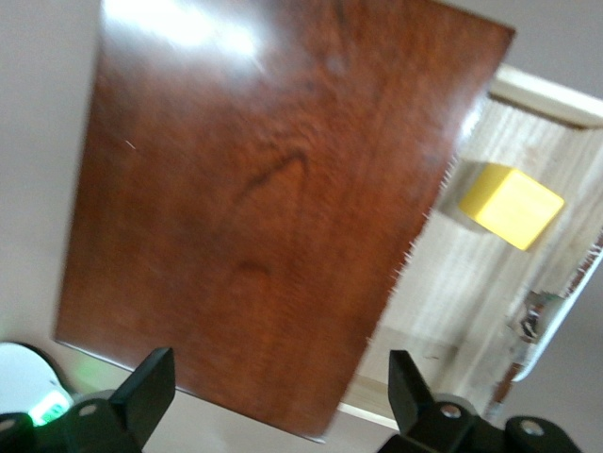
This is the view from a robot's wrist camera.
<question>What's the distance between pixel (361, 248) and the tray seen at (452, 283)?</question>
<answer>14 cm</answer>
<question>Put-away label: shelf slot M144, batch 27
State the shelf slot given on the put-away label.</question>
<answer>M144</answer>
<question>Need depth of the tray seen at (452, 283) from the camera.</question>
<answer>36 cm</answer>
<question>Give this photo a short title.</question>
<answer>Yellow block in an open drawer</answer>
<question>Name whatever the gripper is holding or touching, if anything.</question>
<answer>Nothing</answer>
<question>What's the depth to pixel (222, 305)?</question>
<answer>29 cm</answer>
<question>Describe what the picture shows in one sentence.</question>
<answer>Seen from above between two black gripper fingers, a glossy red-brown wooden surface sits beside an open pale wooden drawer with a yellow block inside.</answer>
